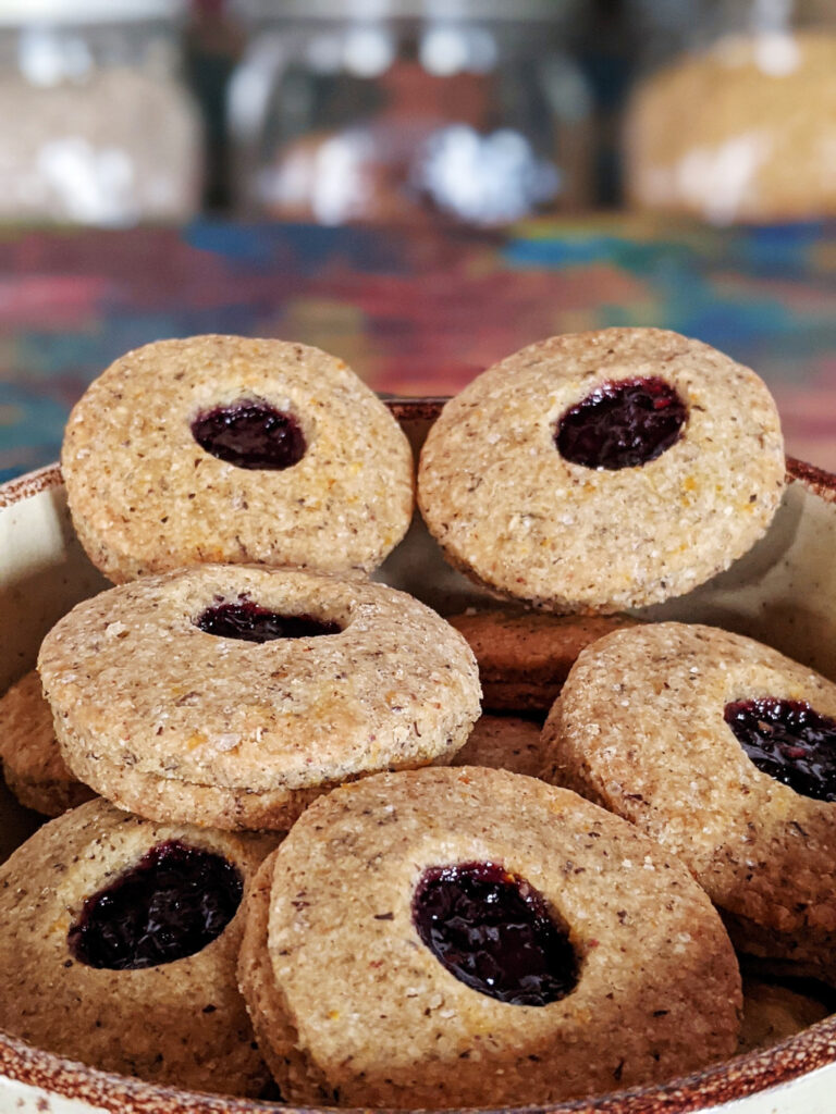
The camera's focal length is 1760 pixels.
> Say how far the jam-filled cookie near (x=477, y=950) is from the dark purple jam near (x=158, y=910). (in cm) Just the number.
4.2
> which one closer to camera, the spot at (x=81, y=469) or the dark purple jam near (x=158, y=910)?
dark purple jam near (x=158, y=910)
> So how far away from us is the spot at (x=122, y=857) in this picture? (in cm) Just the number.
22.4
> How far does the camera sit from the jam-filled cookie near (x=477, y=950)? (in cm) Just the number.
20.5
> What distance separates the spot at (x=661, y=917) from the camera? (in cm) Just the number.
20.8
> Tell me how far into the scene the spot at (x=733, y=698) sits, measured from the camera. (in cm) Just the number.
24.6
